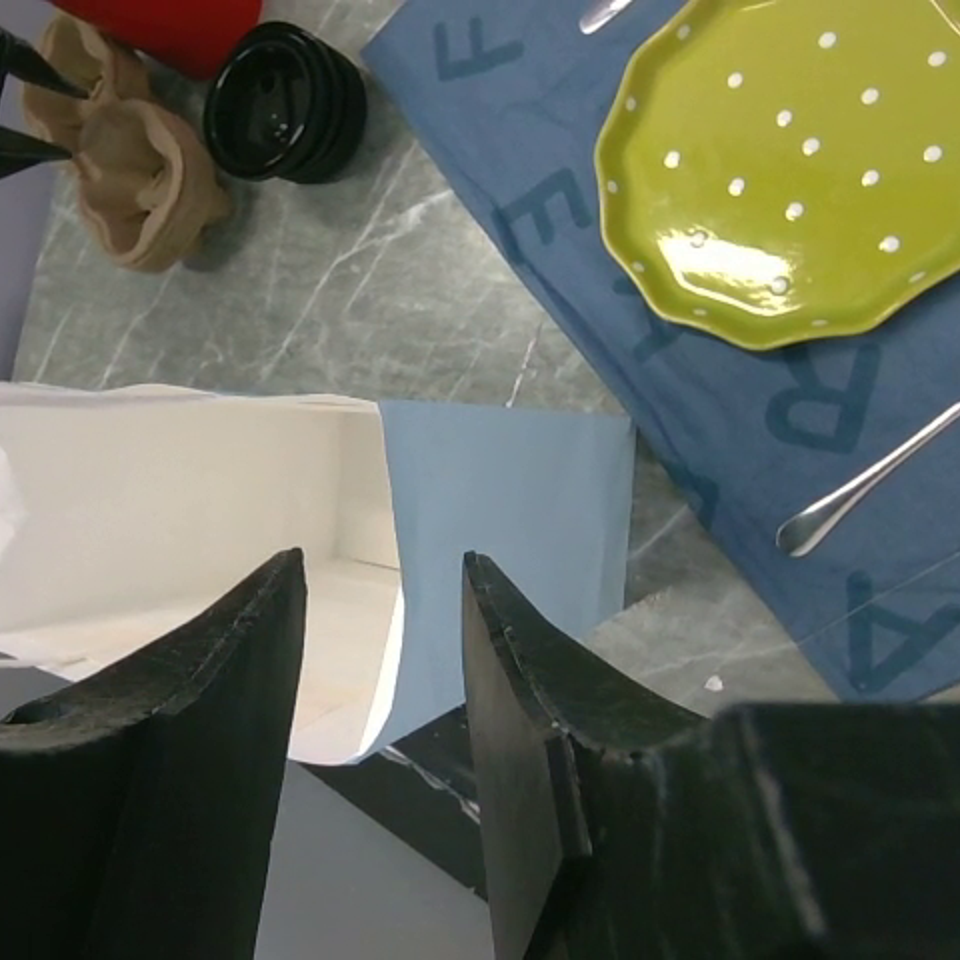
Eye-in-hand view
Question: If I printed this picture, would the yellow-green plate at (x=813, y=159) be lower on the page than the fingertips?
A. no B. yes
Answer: A

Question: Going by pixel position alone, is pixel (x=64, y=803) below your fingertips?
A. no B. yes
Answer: B

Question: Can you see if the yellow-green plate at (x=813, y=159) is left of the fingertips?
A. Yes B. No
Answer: B

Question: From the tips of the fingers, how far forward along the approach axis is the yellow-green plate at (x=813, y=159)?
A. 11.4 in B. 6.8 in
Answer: A

